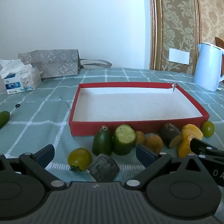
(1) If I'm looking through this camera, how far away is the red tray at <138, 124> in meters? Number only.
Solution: 0.215
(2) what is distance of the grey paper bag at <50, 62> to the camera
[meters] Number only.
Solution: 0.518
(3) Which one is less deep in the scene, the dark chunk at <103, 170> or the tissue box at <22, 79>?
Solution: dark chunk
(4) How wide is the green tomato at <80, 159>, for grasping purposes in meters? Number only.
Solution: 0.034
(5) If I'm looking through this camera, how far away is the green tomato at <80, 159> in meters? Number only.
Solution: 0.161
